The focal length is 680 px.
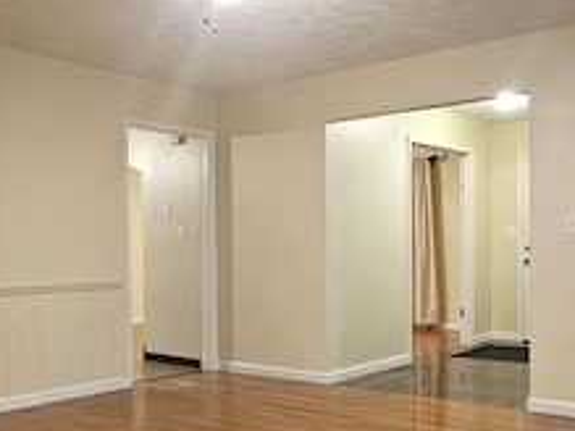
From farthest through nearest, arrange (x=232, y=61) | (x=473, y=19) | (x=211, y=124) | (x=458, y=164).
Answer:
(x=458, y=164), (x=211, y=124), (x=232, y=61), (x=473, y=19)

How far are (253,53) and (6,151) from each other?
5.92 ft

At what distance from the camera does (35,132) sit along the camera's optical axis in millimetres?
5013

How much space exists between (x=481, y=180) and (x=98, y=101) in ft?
13.6

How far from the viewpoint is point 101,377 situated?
208 inches

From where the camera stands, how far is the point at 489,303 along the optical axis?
744 centimetres

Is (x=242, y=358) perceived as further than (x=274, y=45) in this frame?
Yes

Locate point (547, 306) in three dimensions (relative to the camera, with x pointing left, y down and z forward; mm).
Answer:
(-1664, 581, 4182)

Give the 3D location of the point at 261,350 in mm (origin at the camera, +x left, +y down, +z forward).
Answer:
(202, 1174, 5843)

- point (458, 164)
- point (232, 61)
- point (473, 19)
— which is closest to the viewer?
point (473, 19)

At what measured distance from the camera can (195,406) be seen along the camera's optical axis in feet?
15.5

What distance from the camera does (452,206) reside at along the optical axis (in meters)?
7.72

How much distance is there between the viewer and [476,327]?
7.15m

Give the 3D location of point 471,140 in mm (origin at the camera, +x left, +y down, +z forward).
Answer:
(-1988, -784, 7203)

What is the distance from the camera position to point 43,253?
5043 millimetres

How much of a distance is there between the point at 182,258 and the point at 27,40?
2491mm

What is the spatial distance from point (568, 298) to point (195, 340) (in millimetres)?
3477

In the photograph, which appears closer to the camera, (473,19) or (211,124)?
(473,19)

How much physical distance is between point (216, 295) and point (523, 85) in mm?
3193

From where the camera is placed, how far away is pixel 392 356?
6028 millimetres

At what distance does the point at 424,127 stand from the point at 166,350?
130 inches

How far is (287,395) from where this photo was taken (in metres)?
4.96

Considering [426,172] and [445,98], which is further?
[426,172]
